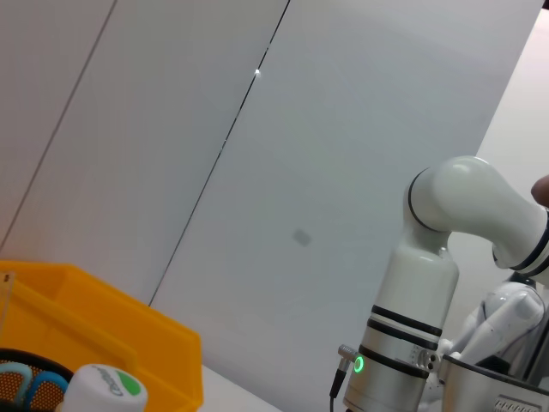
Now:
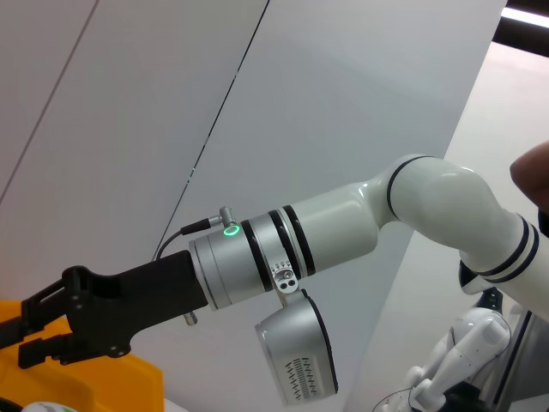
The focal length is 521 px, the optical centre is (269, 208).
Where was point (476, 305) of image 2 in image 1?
[509, 279]
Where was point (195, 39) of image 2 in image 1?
out of view
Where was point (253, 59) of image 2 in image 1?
[290, 21]
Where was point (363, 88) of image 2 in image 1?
[405, 52]
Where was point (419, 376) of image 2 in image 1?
[447, 349]
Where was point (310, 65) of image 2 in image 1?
[350, 28]
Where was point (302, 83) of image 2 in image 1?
[341, 47]
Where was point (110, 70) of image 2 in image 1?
[147, 31]
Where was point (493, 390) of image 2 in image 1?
[524, 365]
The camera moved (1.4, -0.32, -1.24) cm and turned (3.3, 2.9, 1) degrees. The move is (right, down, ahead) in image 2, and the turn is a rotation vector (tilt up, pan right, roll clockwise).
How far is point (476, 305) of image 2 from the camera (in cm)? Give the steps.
In image 1: (509, 279)
Lens distortion: small
Corrected for the turn = (509, 279) rotated by (-3.3, -2.9, -1) degrees = (481, 304)
Parallax in x = 481 − 476 = 5 px, too small to triangulate
Depth by eye ≈ 202.6 cm
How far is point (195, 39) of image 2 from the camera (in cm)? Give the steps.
In image 1: out of view, so can't triangulate
Depth by eye ≈ 79.8 cm
